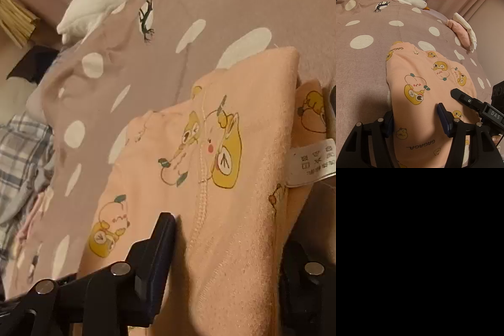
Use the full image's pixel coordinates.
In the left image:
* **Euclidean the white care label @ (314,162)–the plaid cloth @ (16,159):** 1.093 m.
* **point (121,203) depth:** 0.190 m.
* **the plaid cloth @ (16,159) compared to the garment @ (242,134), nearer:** The garment.
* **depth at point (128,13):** 0.528 m.
